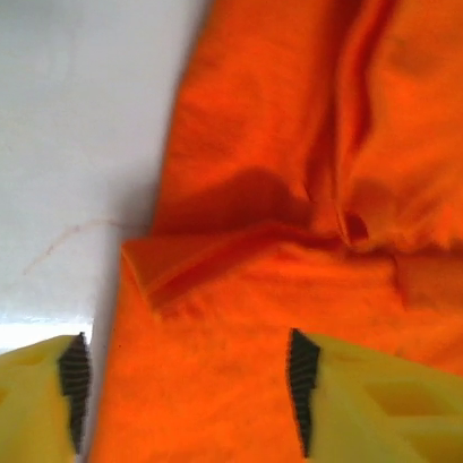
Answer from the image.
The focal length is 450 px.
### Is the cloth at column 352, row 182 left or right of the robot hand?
Right, no doubt.

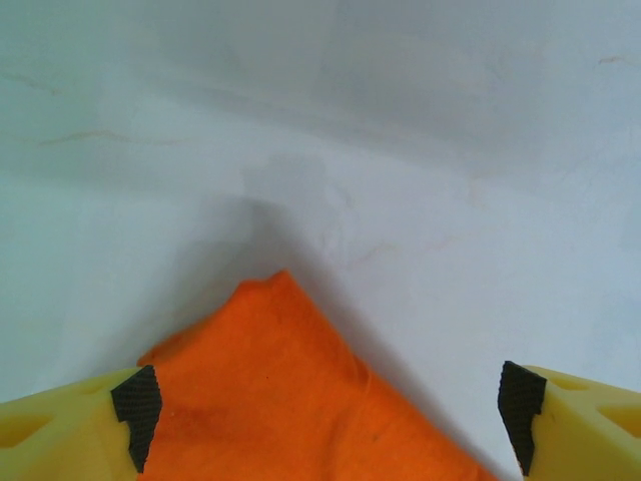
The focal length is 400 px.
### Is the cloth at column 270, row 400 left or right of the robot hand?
Left, no doubt.

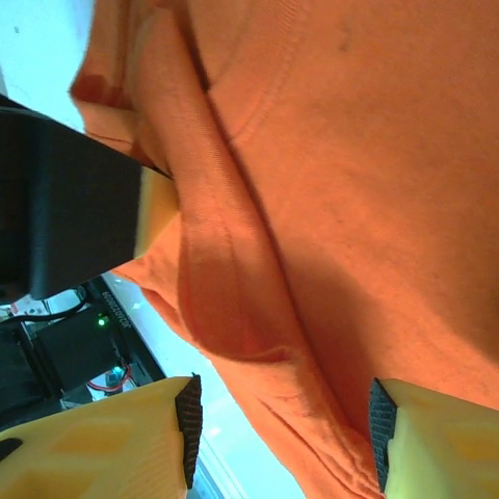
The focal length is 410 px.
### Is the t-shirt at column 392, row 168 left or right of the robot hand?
Right, no doubt.

